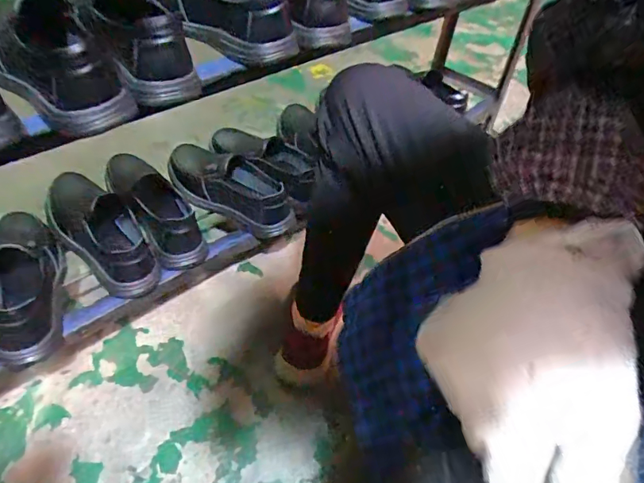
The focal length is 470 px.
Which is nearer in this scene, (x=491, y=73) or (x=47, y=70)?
(x=47, y=70)

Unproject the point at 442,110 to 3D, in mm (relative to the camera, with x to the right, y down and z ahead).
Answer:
(139, -152, 558)

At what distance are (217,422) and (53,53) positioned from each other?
0.531m

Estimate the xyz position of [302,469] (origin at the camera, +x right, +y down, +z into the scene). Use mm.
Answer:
(-29, 321, 662)

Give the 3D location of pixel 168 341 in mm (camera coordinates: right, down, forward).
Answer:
(-263, 171, 786)

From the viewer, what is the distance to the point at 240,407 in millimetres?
719

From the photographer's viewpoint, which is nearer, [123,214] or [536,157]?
[536,157]

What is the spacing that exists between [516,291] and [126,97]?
45.6 centimetres

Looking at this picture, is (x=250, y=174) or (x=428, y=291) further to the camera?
(x=250, y=174)

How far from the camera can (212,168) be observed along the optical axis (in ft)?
2.892

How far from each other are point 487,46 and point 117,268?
1606 millimetres

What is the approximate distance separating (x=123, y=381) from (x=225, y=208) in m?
0.346

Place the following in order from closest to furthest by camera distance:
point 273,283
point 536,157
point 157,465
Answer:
point 536,157 → point 157,465 → point 273,283

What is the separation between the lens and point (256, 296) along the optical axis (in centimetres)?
89.5

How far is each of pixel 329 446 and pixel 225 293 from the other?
0.337 m

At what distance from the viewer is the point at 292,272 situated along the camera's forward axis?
946 mm

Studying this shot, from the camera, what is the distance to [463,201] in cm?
64.8

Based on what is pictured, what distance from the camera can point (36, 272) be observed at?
67.8cm

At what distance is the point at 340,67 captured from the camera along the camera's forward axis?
1.601 m

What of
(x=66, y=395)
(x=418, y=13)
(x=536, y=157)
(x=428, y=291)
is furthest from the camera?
(x=418, y=13)

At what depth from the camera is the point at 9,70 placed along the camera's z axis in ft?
1.663

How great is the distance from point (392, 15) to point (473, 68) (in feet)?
3.459

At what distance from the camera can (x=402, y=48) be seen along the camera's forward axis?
5.782 ft
